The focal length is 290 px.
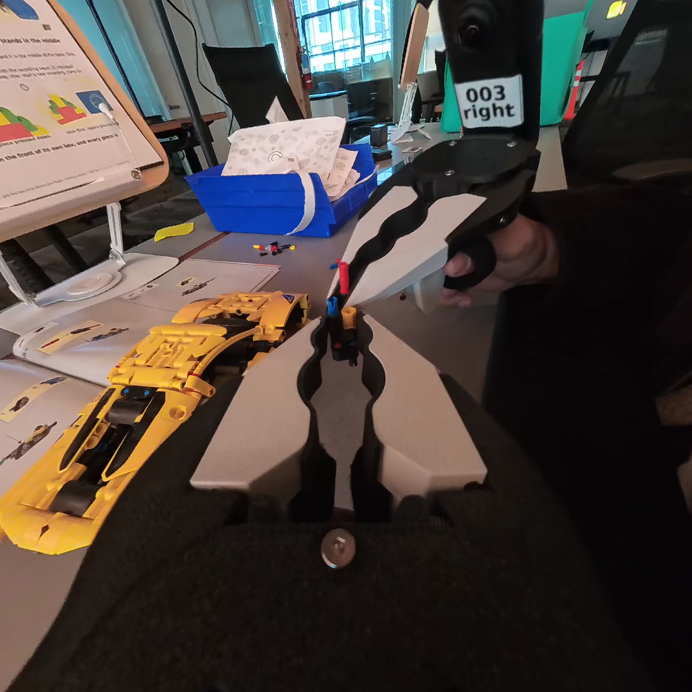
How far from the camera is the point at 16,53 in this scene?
322mm

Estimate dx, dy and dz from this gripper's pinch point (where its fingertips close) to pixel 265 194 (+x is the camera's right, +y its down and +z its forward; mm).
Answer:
(-133, -236, 328)

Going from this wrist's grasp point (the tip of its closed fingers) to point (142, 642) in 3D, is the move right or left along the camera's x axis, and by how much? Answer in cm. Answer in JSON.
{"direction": "left", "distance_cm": 2.8}

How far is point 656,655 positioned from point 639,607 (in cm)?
1.4

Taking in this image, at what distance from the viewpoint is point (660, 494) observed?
147 mm

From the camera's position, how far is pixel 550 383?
0.20 meters

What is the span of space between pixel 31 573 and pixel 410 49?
1.60m

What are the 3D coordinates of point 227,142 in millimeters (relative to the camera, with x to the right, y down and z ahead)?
(-1705, -2915, 4168)

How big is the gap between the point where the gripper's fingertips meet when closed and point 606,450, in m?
0.17

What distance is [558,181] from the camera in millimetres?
571

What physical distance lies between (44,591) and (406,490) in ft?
0.77

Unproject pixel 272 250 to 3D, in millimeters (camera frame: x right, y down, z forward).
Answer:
(-121, -158, 481)

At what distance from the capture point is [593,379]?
0.662 ft

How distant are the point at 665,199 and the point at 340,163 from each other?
1.513 feet

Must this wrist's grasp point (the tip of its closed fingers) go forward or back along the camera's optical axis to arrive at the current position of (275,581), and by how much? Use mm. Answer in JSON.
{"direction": "back", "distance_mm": 107}

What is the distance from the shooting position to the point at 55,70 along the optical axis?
1.135ft

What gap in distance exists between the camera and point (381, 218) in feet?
0.58

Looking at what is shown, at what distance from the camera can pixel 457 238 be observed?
0.15 metres

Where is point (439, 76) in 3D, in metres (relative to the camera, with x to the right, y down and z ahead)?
(1.061, -3.045, 3.282)

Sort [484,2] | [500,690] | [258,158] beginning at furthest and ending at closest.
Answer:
1. [258,158]
2. [484,2]
3. [500,690]

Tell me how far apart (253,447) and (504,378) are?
201 millimetres

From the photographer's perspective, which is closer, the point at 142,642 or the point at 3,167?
the point at 142,642

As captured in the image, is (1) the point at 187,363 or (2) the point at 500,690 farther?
(1) the point at 187,363

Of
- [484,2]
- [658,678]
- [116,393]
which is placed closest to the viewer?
[658,678]

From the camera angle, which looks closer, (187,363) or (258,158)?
(187,363)

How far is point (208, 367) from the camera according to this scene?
0.23 meters

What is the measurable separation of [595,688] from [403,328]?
26.8 centimetres
